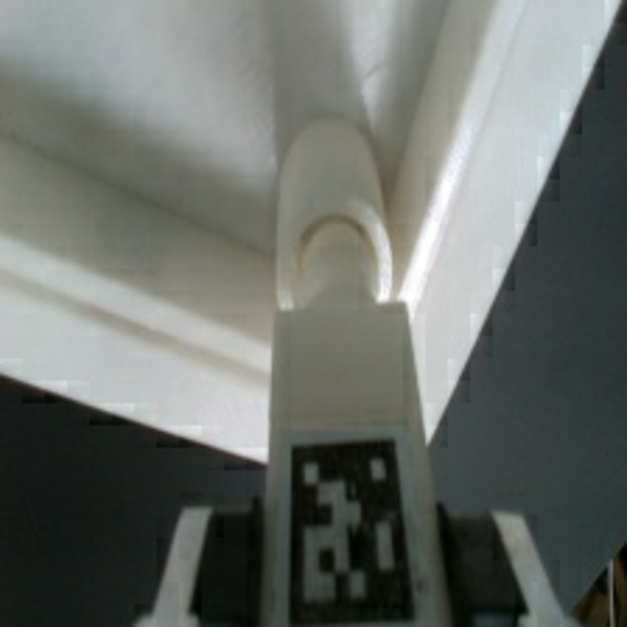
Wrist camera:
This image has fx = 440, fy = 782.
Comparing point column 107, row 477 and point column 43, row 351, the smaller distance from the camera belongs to point column 43, row 351.
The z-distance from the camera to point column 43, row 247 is 12cm.
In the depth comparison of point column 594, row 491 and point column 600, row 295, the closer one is point column 600, row 295.
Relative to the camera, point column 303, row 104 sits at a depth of 13cm.
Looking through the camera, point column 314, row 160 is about 13cm away.
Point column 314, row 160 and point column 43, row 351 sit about 9cm from each other.
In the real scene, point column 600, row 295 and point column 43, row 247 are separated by 19cm, point to point.
